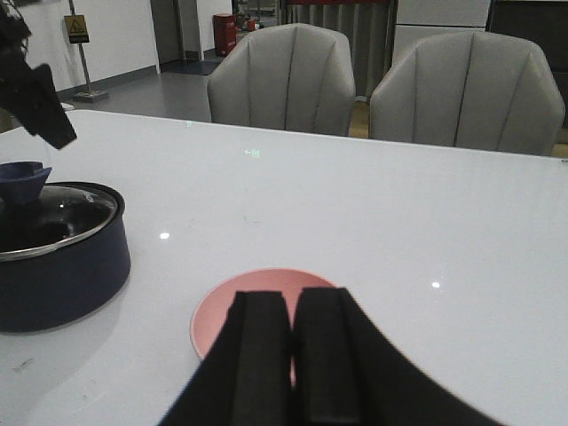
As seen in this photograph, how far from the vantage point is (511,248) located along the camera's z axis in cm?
54.0

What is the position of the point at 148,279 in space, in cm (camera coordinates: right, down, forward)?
(-14.8, 8.5, 48.9)

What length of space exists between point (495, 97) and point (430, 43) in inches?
8.97

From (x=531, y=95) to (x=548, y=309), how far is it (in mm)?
812

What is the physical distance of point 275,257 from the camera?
52.6 cm

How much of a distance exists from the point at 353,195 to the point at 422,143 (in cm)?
66.5

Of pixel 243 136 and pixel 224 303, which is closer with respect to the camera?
pixel 224 303

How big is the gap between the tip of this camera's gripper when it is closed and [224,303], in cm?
28.6

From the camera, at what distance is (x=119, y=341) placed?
1.337ft

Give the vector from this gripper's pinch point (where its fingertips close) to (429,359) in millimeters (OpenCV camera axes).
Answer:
(126, 106, 269)

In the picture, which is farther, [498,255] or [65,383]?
[498,255]

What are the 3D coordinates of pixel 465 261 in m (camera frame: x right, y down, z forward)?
(0.217, 0.069, 0.518)

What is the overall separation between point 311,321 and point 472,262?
0.48 m

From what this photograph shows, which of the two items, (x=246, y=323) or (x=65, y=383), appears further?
(x=65, y=383)

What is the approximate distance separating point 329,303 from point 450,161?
763 mm

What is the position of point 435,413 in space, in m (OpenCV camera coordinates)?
(0.023, 0.032, 0.067)

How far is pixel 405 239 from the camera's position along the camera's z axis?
1.849ft

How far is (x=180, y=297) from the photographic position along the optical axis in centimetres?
46.1

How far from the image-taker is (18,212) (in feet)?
1.39

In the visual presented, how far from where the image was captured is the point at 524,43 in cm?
113.5

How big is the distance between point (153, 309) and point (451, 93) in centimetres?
104.8

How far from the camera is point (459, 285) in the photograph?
47.9 cm

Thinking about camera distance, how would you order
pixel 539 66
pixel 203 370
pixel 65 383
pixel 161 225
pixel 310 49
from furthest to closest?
pixel 310 49
pixel 539 66
pixel 161 225
pixel 65 383
pixel 203 370

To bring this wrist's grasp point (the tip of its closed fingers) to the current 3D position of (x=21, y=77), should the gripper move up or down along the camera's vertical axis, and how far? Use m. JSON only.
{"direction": "up", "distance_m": 0.146}

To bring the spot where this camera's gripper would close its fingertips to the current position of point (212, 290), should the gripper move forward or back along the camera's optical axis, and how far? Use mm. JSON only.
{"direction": "forward", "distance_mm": 270}

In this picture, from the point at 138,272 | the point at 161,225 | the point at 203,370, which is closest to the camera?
the point at 203,370

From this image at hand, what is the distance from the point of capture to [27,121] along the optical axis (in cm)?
43.2
